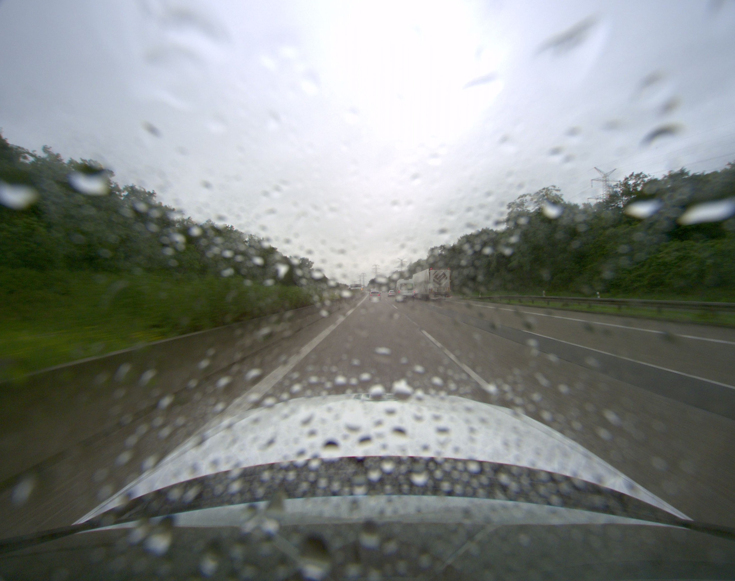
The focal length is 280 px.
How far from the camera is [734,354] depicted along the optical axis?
5.91 meters

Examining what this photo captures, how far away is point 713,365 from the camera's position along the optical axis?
519 cm

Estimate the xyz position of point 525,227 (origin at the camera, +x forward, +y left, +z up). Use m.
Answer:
(44.82, -24.89, 9.79)

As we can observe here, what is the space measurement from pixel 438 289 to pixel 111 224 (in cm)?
4432

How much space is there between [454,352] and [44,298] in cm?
3210

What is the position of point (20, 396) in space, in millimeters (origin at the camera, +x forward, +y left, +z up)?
(2419, 3098, -932)

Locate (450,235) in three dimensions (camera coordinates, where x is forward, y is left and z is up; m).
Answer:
(31.41, -8.86, 6.01)

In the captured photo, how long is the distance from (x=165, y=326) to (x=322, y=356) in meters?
3.15

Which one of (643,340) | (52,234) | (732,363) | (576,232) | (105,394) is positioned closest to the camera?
(105,394)

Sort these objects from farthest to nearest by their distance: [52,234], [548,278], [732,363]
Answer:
[548,278] → [52,234] → [732,363]

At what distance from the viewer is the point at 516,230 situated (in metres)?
44.6

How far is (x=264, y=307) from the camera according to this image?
25.1ft

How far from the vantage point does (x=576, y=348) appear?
22.2ft

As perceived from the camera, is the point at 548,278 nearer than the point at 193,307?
No

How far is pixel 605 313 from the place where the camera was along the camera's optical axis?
578 inches

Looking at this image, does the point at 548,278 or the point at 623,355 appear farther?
the point at 548,278

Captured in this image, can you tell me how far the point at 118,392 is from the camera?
3.38 m

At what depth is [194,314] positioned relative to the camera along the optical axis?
5356mm

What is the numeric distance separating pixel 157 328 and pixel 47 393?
2.31 meters

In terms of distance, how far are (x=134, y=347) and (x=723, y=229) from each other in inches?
1988

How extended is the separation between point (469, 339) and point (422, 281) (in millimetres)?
24019

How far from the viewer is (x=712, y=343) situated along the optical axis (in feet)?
23.3

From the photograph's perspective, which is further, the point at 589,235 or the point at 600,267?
the point at 589,235
